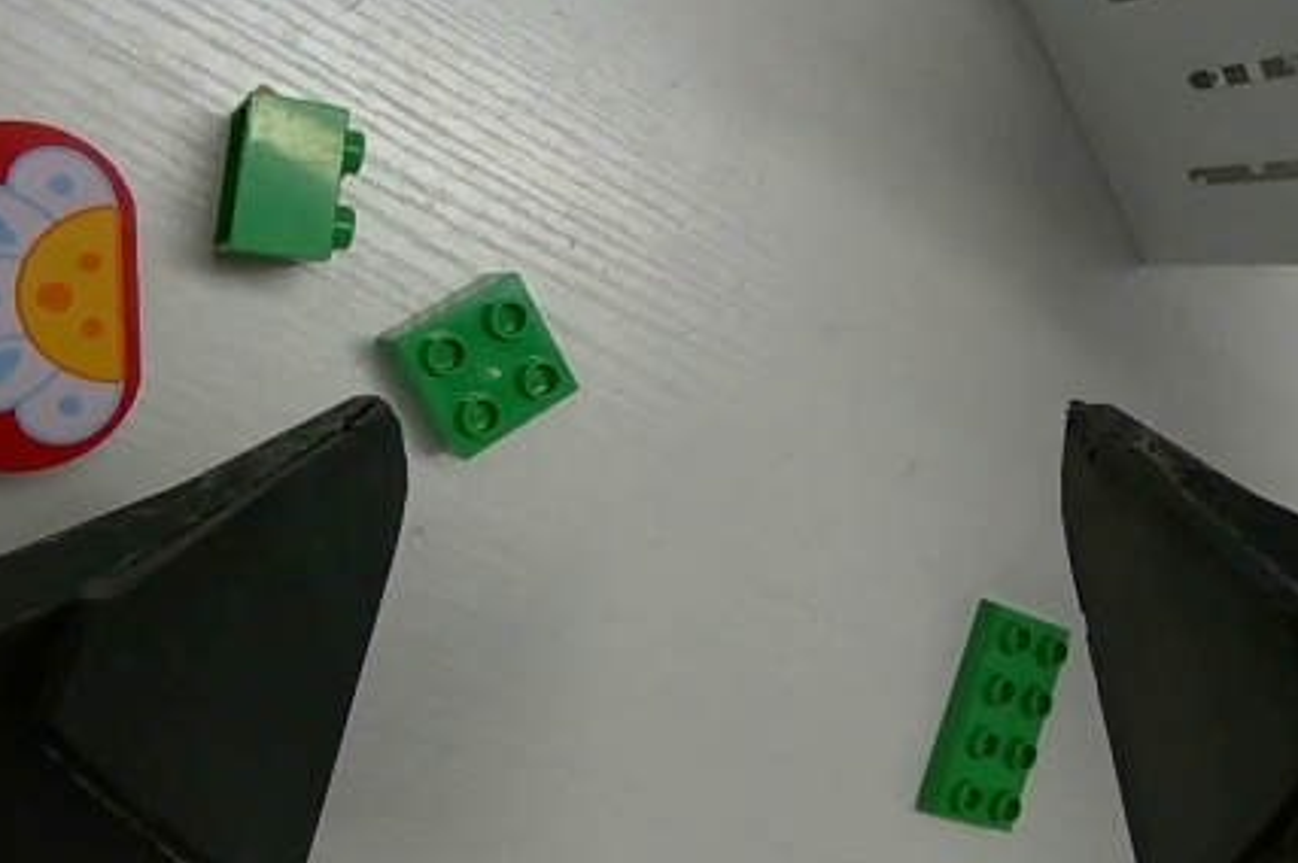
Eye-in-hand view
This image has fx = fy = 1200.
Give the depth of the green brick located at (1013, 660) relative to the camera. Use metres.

That's 0.360 metres.

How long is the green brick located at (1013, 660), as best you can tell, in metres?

Estimated 0.062 metres.

